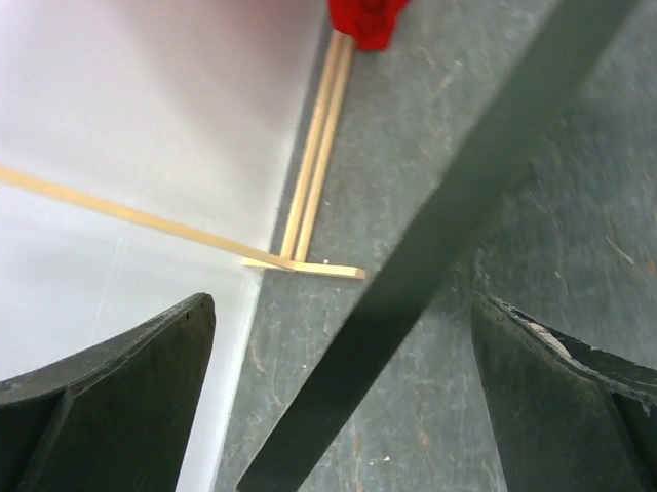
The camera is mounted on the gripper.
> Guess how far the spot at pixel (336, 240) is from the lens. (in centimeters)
67.4
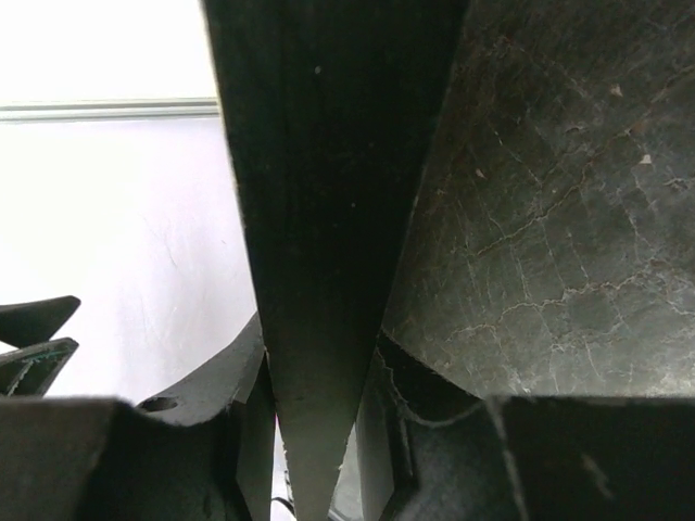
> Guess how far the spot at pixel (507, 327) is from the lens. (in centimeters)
21.1
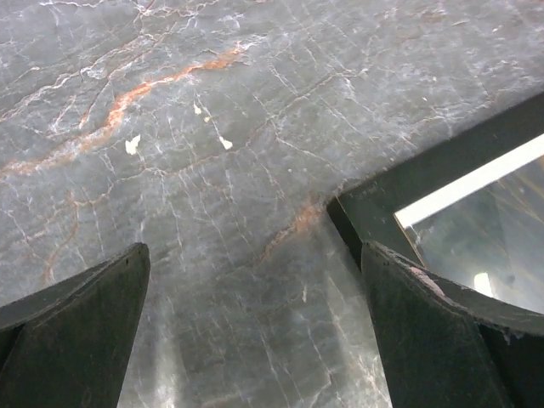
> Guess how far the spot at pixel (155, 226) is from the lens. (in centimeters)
17.5
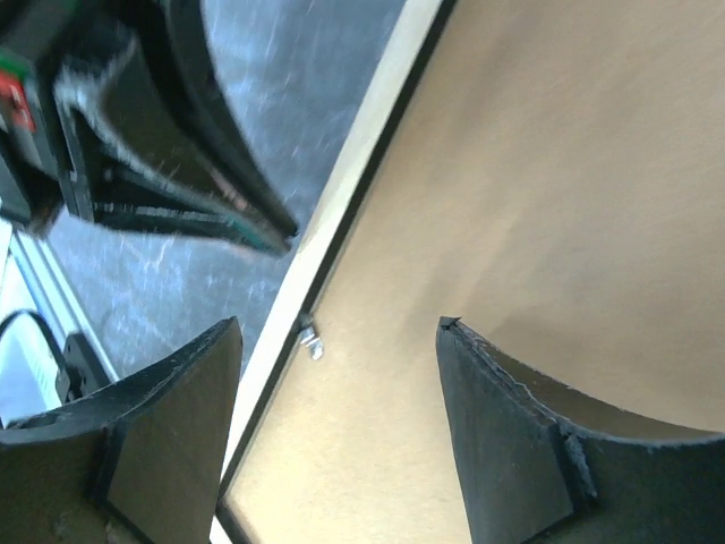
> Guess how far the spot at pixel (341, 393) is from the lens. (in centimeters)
21.3
